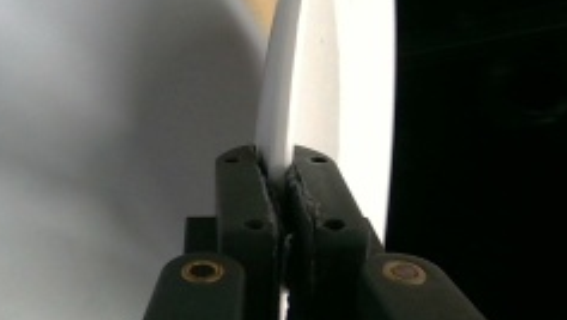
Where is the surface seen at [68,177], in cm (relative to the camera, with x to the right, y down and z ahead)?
(-6.1, 0.5, 14.0)

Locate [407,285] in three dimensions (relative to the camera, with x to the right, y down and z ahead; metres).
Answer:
(0.016, 0.016, 0.070)

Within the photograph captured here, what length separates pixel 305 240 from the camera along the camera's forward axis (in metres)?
0.09

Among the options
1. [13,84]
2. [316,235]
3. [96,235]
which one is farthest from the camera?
[96,235]

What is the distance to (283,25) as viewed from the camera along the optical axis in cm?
13.5

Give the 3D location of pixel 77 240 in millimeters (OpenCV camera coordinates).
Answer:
(-58, 23, 142)

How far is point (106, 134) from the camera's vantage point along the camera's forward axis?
157 mm

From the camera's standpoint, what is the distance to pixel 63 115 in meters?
0.14

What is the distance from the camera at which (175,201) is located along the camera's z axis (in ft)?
0.63

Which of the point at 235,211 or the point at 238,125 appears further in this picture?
the point at 238,125

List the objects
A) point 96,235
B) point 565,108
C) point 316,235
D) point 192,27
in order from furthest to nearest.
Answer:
point 565,108 → point 192,27 → point 96,235 → point 316,235

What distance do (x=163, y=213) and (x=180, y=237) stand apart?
0.01 metres

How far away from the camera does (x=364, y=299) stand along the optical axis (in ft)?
0.24

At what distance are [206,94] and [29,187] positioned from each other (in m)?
0.11

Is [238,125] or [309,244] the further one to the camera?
[238,125]

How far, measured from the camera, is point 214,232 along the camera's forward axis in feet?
0.29

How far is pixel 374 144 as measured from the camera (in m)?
0.23

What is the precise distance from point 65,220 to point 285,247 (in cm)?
7.7

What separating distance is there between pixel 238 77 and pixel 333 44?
0.201 feet

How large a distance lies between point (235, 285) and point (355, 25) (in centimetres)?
17.7

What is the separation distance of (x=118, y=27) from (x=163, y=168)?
2.06 inches

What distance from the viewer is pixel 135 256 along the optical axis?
0.548 feet

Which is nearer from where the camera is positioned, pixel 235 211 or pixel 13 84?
pixel 235 211
